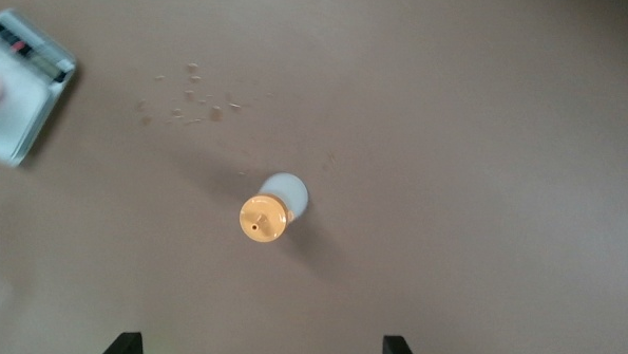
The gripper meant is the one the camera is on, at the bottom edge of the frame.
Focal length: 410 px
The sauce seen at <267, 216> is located 281 millimetres from the end effector's fingertips.
